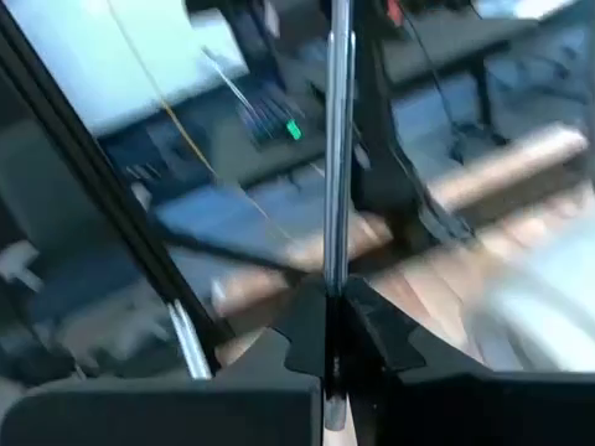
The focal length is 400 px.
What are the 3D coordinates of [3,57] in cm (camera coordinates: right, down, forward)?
(-30.2, -16.9, 40.3)

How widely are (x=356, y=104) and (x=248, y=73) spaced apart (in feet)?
7.014

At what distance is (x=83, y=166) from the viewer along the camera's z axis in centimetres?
46.9

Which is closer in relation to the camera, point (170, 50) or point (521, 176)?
point (521, 176)

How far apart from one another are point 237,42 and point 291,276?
2.162m

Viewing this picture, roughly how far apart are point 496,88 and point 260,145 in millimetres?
2462

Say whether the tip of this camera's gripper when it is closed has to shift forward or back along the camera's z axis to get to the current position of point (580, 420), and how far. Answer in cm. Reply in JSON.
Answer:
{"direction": "back", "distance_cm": 7.4}

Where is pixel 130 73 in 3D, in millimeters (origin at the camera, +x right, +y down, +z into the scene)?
(-1033, -925, 2462)

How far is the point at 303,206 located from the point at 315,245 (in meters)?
1.852

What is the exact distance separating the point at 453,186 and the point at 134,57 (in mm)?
2291

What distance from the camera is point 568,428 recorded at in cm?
3.6

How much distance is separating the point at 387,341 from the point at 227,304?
0.654m

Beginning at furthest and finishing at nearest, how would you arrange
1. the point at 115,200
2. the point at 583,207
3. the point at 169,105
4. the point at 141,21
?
the point at 169,105 → the point at 141,21 → the point at 583,207 → the point at 115,200

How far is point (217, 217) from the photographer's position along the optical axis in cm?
294.3

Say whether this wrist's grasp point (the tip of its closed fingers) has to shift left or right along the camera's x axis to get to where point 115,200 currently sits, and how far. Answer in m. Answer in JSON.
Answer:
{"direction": "left", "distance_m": 0.235}

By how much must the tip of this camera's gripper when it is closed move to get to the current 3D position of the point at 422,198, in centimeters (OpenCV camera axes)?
(17.4, -5.4, 48.5)

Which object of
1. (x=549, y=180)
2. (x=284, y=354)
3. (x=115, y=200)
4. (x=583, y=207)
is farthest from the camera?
(x=549, y=180)

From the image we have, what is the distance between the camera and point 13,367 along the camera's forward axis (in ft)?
1.826

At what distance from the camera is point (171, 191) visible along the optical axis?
9.939ft

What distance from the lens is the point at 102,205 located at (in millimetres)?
493

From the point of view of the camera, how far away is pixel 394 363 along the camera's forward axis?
6.2cm

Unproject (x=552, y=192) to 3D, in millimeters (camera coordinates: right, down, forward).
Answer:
(411, -49, 648)

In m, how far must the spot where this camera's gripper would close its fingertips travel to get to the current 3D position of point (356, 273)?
0.540

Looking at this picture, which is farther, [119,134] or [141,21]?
[119,134]

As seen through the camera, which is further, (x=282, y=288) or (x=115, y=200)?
(x=282, y=288)

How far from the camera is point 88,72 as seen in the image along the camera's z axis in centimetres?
242.2

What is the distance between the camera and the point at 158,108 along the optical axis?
2619mm
